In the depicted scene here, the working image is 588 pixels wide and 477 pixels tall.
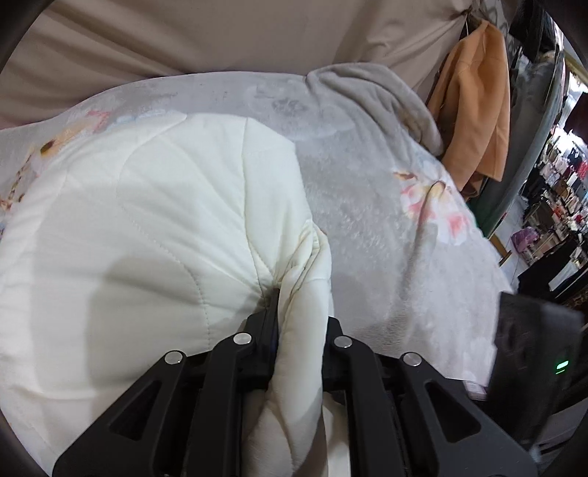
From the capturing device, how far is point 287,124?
0.32 m

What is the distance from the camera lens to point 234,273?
128 mm

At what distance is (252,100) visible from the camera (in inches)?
13.06

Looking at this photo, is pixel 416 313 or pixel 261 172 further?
pixel 416 313

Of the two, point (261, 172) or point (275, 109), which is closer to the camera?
point (261, 172)

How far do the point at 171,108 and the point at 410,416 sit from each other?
0.40m

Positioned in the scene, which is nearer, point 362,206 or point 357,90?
point 362,206

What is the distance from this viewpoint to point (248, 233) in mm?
130

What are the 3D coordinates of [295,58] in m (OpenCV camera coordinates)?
(0.005, -0.397, 0.381)

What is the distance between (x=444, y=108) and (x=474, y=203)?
0.32 metres

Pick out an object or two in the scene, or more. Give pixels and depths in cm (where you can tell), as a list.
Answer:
- blanket (386, 235): 26.0 cm
- coat (474, 110)
- curtain (220, 33)
- quilted jacket (154, 220): 12.1 cm

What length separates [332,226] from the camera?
0.796 ft

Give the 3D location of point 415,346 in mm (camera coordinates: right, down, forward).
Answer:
(118, 105, 178)

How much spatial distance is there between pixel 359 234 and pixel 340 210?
3.8 centimetres

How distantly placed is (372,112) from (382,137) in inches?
2.22

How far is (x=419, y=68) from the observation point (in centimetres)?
36.7

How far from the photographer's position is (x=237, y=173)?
0.434 ft

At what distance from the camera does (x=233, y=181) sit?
0.432 ft
